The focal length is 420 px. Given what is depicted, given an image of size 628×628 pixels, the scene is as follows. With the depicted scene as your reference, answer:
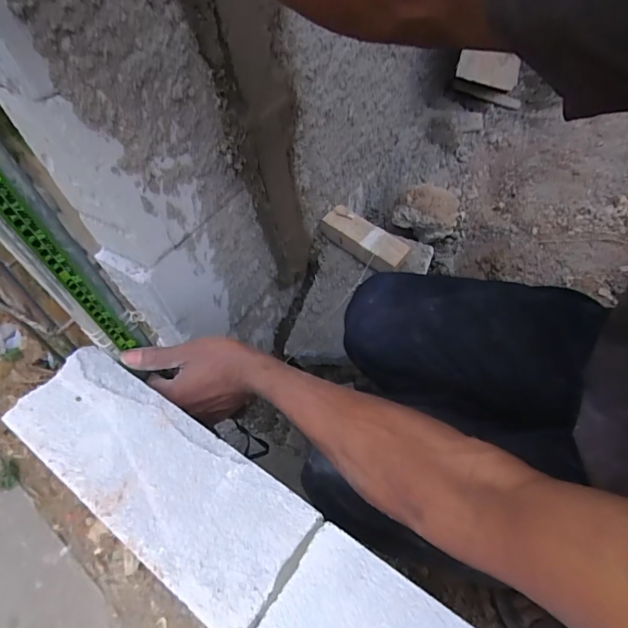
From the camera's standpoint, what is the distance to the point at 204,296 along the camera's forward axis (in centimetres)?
61.2

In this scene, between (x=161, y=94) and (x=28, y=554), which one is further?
(x=28, y=554)

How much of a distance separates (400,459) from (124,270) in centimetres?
40.0

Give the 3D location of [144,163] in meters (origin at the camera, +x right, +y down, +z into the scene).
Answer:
(-0.178, -0.158, 0.448)

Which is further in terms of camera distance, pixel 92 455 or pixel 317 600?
pixel 92 455

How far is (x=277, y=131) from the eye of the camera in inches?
22.41

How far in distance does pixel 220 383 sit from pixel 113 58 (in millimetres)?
318

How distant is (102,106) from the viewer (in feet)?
1.281

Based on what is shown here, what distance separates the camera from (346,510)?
1.376ft

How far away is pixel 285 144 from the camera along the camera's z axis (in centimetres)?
60.3

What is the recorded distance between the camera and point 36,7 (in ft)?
1.057

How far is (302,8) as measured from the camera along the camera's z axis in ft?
0.951

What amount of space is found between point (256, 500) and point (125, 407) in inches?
6.05

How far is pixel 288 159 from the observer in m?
0.632

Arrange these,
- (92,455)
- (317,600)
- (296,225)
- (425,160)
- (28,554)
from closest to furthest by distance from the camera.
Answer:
(317,600) < (92,455) < (296,225) < (425,160) < (28,554)

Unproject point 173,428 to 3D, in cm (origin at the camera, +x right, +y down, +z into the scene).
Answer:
(-12.2, 10.0, 37.3)

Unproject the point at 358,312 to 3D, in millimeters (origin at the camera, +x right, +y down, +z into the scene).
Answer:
(46, -1, 425)

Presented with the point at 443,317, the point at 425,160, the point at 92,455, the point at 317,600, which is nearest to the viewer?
the point at 317,600

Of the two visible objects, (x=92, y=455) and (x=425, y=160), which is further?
(x=425, y=160)

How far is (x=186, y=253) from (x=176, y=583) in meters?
0.376

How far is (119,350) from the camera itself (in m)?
0.434

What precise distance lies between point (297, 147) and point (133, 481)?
514mm

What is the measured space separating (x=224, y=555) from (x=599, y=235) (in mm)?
760
